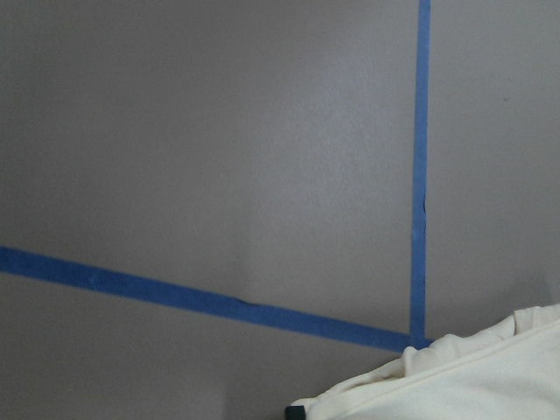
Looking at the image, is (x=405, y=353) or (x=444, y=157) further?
(x=444, y=157)

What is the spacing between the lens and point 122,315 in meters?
0.178

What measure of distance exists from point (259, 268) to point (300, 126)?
0.088 m

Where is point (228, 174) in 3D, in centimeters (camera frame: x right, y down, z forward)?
(-2.7, -2.0, 21.4)

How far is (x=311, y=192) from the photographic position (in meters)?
0.227

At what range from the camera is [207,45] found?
23.3cm

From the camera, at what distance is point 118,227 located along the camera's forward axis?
0.619 feet

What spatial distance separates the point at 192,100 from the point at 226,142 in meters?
0.029

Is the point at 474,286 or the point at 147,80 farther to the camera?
the point at 474,286

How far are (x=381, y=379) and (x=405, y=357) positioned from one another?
0.017m

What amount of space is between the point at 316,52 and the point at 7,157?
7.12 inches

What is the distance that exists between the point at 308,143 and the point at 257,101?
0.123 feet

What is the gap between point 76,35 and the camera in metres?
0.209

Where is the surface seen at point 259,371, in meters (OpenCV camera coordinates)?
(-0.010, 0.074, 0.189)

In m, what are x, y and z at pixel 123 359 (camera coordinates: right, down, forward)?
(-0.067, 0.063, 0.174)

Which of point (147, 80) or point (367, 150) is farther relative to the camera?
point (367, 150)

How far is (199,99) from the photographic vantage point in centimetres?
22.1

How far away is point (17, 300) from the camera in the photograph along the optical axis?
168mm

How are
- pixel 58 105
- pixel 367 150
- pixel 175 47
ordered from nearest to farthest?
pixel 58 105 → pixel 175 47 → pixel 367 150

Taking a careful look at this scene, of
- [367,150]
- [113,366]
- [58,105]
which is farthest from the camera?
[367,150]

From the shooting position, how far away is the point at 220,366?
0.184 meters

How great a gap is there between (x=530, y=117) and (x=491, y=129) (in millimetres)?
46

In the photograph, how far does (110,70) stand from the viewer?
8.25 inches
